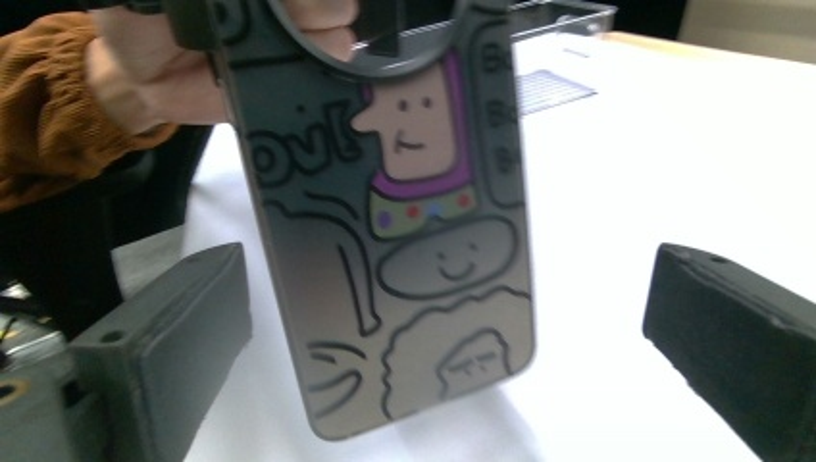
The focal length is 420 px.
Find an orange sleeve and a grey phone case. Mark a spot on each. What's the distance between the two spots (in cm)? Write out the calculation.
Orange sleeve: at (64, 120), depth ≈ 23.7 cm
Grey phone case: at (382, 149), depth ≈ 9.4 cm
Offset in the image plane ≈ 19.6 cm
Depth offset = 23.7 - 9.4 = 14.3 cm
Distance = sqrt(offset in the image plane^2 + depth offset^2) = sqrt(19.6^2 + 14.3^2) = 24.3 cm
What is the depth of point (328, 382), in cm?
10.5
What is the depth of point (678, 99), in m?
0.355
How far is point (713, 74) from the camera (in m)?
0.383
